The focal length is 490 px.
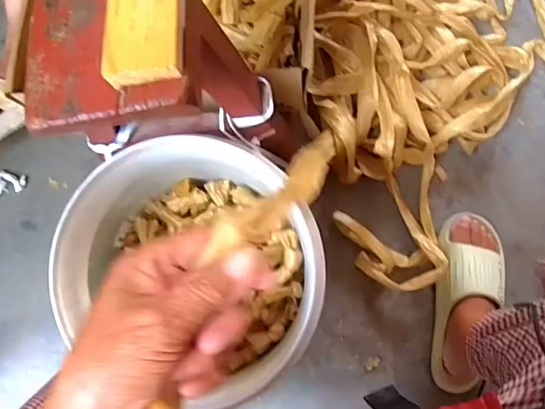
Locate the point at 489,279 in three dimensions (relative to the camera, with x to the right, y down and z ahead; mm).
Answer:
(291, 94, 602)

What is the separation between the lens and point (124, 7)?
270mm

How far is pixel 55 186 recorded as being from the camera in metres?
0.716

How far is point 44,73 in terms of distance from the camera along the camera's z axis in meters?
0.291

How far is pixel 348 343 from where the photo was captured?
664 millimetres

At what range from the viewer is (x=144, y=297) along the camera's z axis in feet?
0.703

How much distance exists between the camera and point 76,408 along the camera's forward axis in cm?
18.7

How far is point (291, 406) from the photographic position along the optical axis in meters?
0.643

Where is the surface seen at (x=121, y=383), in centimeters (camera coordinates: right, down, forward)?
(-6.6, 7.4, 19.1)

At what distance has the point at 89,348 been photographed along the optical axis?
195 millimetres

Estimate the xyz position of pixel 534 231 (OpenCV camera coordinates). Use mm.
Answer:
(404, 28, 672)

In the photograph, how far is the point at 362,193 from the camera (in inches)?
27.22
